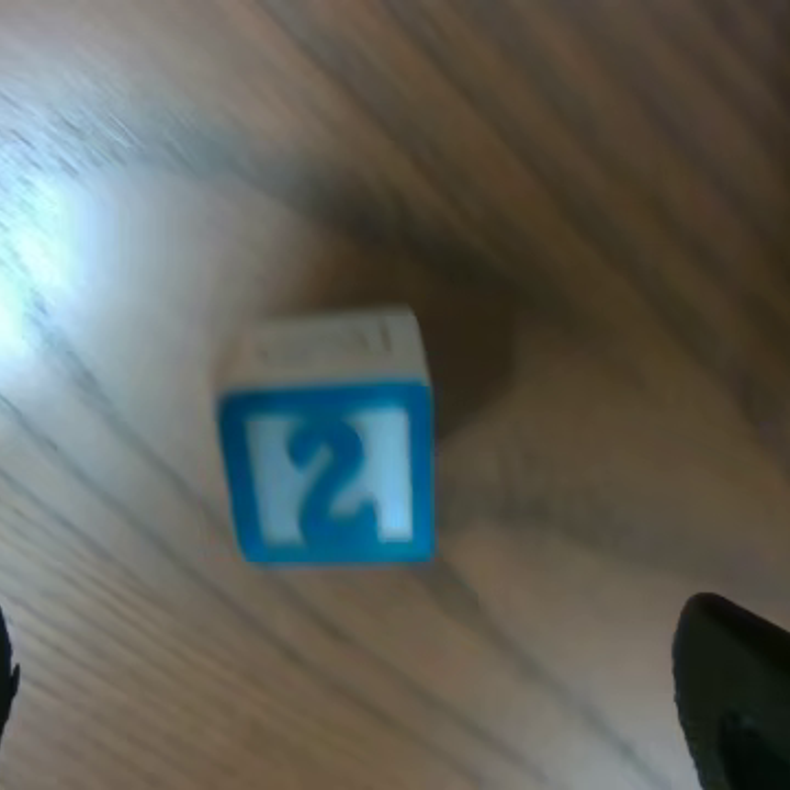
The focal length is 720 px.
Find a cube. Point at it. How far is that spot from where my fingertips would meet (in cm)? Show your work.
Where the fingertips would meet: at (329, 653), depth ≈ 9.5 cm
Cube: at (325, 380), depth ≈ 9.9 cm
Forward = object depth - fingertip depth = 9.9 - 9.5 = 0.4 cm
Right of the fingertips ≈ -0.1 cm
Down from the fingertips ≈ -3.6 cm
Straight-line distance = √(forward² + right² + down²) = √(0.4² + (-0.1)² + (-3.6)²) = 3.6 cm
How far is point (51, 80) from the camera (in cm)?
11.1
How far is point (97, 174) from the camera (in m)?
0.117
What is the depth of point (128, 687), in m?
0.162
